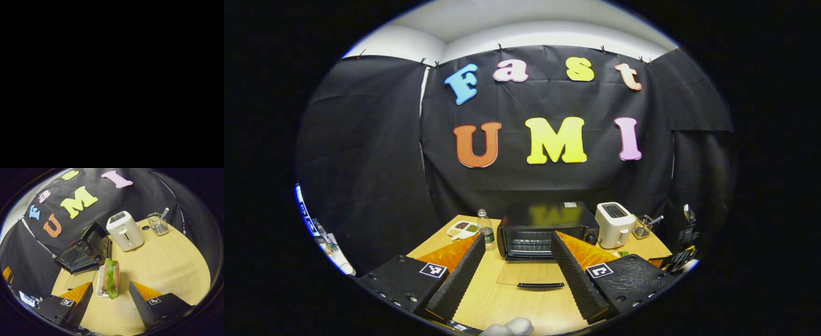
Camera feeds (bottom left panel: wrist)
Estimate the distance between the camera and the white toaster at 125,231. Use a full sentence. The white toaster at 125,231 has a depth from the camera of 25.1 centimeters.
Estimate the distance between the camera and the white tray at 98,286. Use a full sentence. The white tray at 98,286 has a depth from the camera of 22.1 centimeters.
Estimate the distance between the camera and the sandwich at 110,274. Use a full sentence. The sandwich at 110,274 has a depth from the camera of 15.1 centimeters.
Estimate the distance between the camera and point 141,291. Use a full sentence. Point 141,291 has a depth from the camera of 9.5 centimeters.
